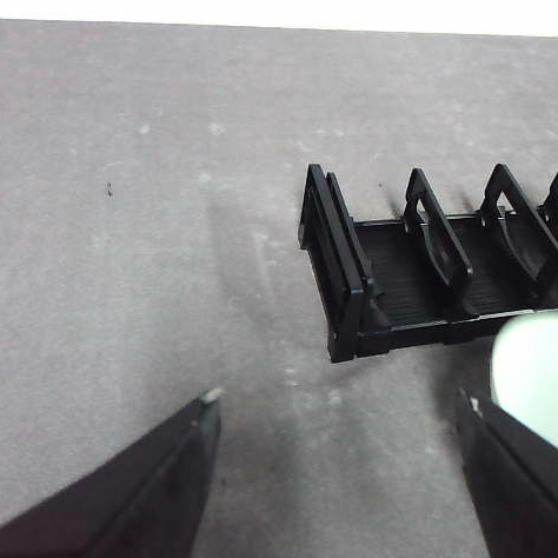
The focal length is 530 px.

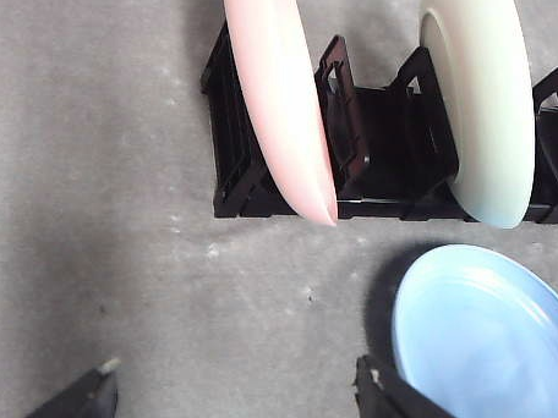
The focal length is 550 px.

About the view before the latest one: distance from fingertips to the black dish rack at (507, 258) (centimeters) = 34
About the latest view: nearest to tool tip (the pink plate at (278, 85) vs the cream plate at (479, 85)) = pink plate
